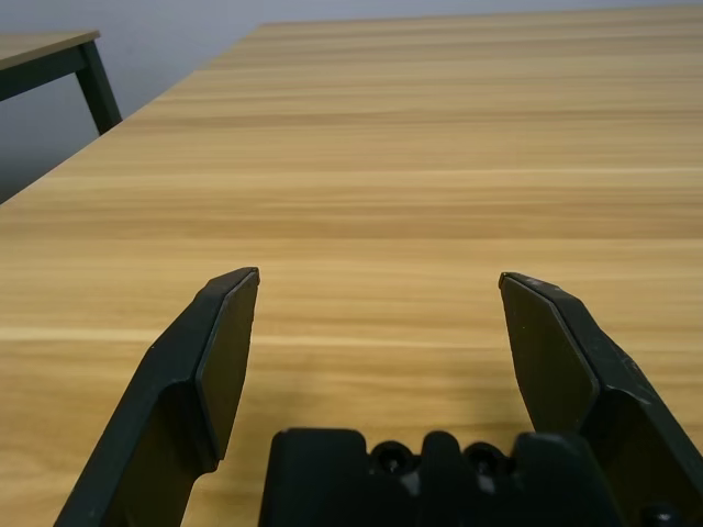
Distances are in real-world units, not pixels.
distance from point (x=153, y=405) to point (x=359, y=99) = 16.6 inches
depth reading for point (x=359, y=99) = 17.4 inches
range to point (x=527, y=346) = 4.2 inches
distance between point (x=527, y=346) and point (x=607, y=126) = 12.2 inches
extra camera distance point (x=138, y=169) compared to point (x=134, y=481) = 10.4 inches
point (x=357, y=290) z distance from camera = 7.8 inches
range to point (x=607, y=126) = 13.4 inches
